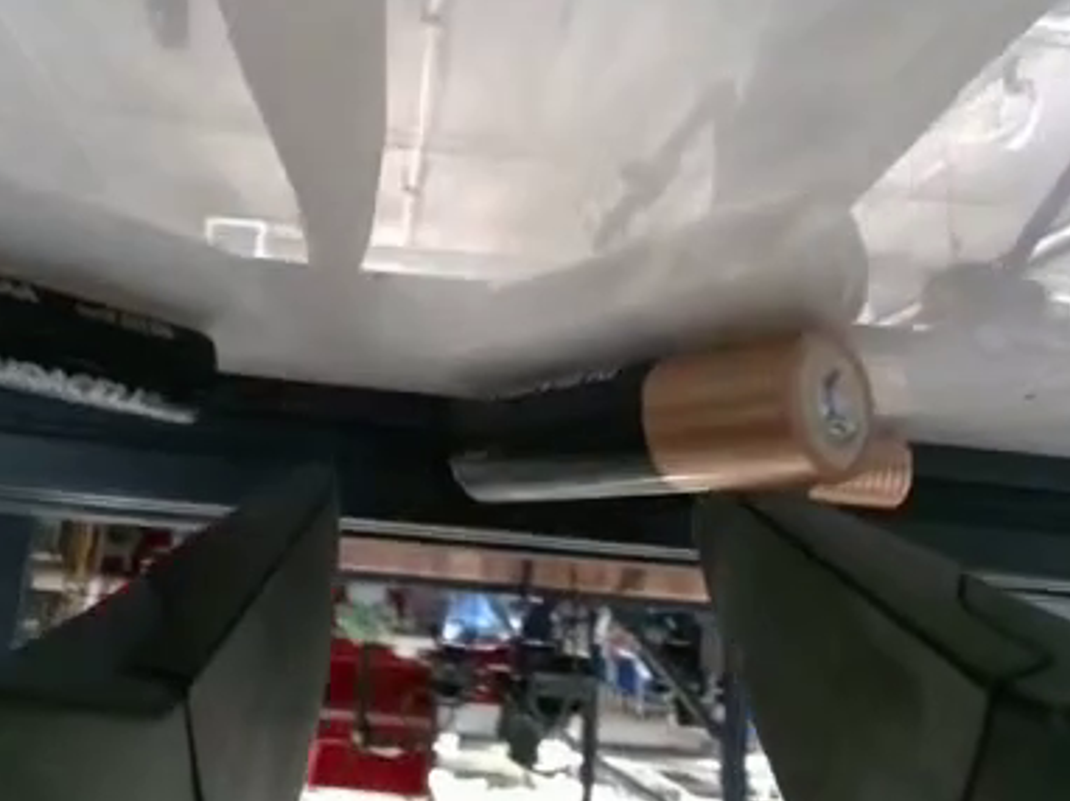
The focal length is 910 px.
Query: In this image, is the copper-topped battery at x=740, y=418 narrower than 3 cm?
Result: yes
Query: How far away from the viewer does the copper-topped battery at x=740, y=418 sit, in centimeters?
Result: 8.1 cm
